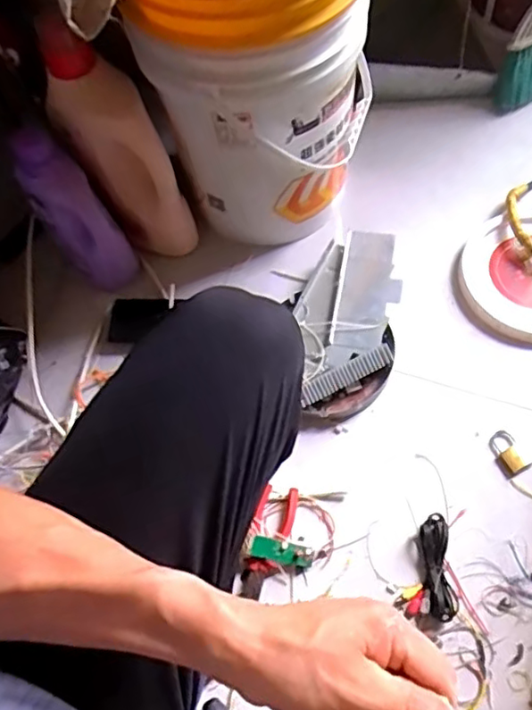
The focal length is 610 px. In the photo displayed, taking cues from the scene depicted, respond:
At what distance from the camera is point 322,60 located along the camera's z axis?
698 mm

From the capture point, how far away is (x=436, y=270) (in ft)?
3.00

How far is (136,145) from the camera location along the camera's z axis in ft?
2.77

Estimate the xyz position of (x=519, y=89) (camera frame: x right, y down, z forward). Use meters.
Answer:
(0.453, -0.475, 1.055)

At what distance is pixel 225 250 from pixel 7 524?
0.70 metres

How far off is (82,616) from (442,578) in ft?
1.65

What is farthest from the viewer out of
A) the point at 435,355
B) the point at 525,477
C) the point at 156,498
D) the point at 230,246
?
the point at 230,246

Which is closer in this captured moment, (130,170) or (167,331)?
(167,331)

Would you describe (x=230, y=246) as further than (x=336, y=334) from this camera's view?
Yes

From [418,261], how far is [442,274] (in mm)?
42

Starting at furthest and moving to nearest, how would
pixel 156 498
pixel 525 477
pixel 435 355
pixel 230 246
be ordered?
pixel 230 246, pixel 435 355, pixel 525 477, pixel 156 498

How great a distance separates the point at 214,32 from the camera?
2.097 feet

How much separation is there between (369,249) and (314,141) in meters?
0.19

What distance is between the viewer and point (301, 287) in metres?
0.94

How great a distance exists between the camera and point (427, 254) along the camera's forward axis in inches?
36.27

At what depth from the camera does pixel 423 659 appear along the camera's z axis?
0.34 meters

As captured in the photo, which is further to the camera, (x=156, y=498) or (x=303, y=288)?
(x=303, y=288)

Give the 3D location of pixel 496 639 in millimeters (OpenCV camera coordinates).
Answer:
(272, 335, 707)

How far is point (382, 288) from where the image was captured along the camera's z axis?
2.946 ft

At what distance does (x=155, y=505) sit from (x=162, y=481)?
0.02 metres

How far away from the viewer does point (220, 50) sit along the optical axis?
65.8 cm

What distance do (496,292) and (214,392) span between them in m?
0.63

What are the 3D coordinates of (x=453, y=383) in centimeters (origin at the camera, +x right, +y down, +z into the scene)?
(26.7, 4.0, 85.4)
